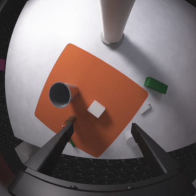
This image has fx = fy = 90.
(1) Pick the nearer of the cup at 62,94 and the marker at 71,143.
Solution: Looks like the cup.
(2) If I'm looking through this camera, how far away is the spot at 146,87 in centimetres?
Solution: About 31.5 cm.
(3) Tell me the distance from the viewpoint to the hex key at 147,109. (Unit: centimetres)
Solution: That's 32.1 cm.
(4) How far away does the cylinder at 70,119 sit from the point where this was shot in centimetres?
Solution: About 31.5 cm from the camera.
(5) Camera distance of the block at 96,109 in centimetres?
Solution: Estimated at 31.6 cm.
